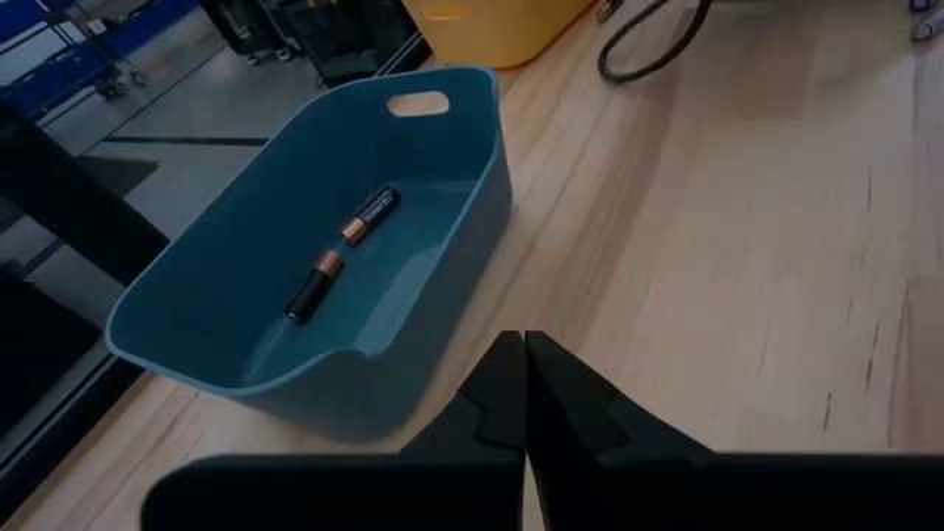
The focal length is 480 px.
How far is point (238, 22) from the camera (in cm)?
351.9
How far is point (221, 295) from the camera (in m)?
0.265
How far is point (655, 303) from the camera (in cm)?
21.8
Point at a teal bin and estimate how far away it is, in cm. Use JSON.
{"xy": [332, 370], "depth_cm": 16.8}
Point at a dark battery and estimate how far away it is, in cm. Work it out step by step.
Location: (385, 201)
Edge pixels: (345, 241), (395, 191)
Size in pixels = sqrt((395 - 345)**2 + (241 - 191)**2) = 71 px
Real size ~ 4.9 cm
Distance from the camera = focal length * real size / size in pixels = 480 * 4.9 / 71 = 33.1 cm
